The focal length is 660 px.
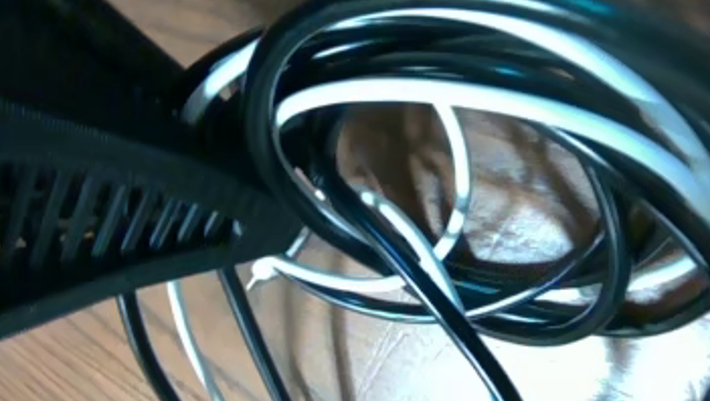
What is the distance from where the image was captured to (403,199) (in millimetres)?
159

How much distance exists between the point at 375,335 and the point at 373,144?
49mm

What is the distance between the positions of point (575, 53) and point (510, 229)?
2.45 inches

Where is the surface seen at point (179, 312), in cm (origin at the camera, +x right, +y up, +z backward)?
(-5.2, -3.4, -20.2)

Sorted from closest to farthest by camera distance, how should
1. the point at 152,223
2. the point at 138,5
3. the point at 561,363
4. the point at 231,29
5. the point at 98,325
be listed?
1. the point at 152,223
2. the point at 561,363
3. the point at 231,29
4. the point at 138,5
5. the point at 98,325

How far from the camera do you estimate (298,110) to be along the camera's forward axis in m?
0.105

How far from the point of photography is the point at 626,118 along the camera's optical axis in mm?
91

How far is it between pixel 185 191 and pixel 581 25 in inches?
2.70

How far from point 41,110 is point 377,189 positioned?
8.7cm

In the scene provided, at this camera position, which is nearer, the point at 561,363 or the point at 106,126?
the point at 106,126

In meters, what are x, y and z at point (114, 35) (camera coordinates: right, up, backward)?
(-0.040, 0.027, -0.117)

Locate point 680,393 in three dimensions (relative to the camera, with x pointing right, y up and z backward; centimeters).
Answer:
(6.6, -3.9, -12.4)

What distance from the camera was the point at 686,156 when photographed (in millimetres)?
92

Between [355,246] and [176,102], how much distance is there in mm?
40

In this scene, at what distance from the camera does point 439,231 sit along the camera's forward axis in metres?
0.154

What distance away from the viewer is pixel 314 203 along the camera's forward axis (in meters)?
0.121

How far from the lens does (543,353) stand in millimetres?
142

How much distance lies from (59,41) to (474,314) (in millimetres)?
92

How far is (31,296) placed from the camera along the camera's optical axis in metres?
0.112

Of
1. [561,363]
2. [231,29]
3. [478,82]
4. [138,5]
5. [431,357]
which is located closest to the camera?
[478,82]

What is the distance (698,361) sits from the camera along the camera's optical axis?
0.397ft

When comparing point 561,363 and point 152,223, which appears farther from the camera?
point 561,363
